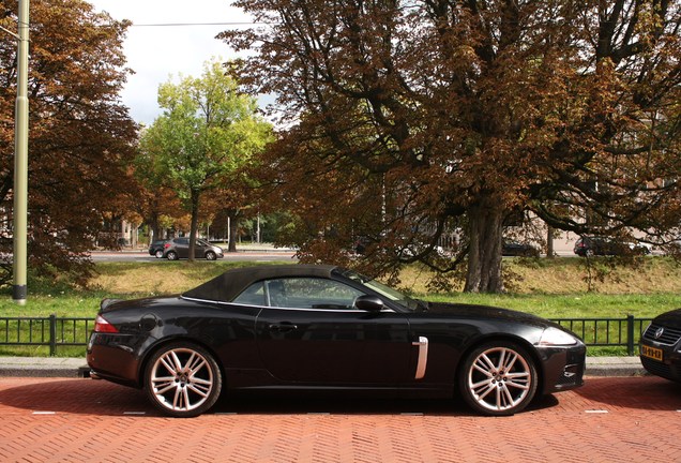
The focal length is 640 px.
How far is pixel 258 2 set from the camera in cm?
1891

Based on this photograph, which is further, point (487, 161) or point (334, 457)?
point (487, 161)

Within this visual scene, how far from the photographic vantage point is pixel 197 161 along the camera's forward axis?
37.6 m

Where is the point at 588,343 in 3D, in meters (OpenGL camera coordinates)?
(3.36, -1.52, -8.64)

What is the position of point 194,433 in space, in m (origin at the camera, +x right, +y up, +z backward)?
(-1.24, -1.71, -5.39)

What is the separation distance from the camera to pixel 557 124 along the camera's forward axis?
15.0 meters

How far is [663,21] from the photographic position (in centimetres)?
1633

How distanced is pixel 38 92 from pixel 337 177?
1046cm

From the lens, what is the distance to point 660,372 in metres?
6.54

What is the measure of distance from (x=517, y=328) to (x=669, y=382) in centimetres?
284

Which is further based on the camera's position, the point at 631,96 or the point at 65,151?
the point at 65,151

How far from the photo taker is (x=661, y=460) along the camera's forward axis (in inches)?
184

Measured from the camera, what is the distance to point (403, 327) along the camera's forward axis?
5844 mm

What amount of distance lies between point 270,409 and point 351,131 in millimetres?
15377

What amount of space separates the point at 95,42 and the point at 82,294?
9.23 metres

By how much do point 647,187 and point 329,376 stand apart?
1485 cm

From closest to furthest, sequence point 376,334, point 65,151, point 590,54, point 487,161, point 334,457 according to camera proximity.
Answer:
point 334,457, point 376,334, point 487,161, point 590,54, point 65,151

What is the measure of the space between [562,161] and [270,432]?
44.5 feet

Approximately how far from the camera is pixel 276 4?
18.6 metres

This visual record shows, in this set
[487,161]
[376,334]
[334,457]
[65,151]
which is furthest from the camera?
[65,151]

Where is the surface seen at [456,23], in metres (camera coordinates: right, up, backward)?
(3.03, 5.43, -16.62)

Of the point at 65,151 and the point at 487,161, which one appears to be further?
the point at 65,151

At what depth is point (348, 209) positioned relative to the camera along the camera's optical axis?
2012 cm
